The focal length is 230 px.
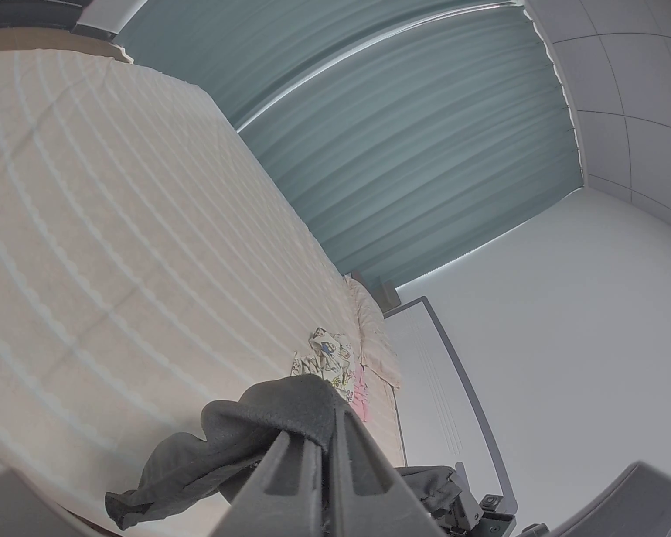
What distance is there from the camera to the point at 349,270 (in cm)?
197.2

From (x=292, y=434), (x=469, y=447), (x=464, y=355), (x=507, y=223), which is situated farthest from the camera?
(x=507, y=223)

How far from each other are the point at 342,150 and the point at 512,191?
1462mm

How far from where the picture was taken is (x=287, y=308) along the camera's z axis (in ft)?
2.358

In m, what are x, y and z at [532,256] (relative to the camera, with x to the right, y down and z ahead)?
(1.497, -0.126, 1.407)

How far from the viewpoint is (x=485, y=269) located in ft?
5.264

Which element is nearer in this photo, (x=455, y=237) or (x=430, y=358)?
(x=430, y=358)

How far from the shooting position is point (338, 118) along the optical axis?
1396 mm

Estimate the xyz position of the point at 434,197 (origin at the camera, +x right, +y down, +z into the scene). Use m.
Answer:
(0.761, -0.558, 1.659)

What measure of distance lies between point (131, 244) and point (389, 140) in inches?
63.42

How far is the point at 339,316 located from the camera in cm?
111.5

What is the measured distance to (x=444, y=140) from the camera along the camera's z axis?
4.776 ft

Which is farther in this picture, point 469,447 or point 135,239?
point 469,447

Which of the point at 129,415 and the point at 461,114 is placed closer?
the point at 129,415

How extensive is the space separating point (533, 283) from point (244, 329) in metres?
1.729

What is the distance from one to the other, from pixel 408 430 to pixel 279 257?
3.511 ft

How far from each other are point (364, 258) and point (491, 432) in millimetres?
1497

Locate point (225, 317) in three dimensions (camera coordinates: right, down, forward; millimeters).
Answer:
(-244, 105, 461)

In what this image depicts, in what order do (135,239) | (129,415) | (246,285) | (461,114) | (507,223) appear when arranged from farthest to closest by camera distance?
(507,223)
(461,114)
(246,285)
(135,239)
(129,415)

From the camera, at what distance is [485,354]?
1097 mm

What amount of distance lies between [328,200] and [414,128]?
804 mm

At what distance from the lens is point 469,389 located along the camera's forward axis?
98.2 centimetres

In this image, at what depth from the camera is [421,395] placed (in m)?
1.095
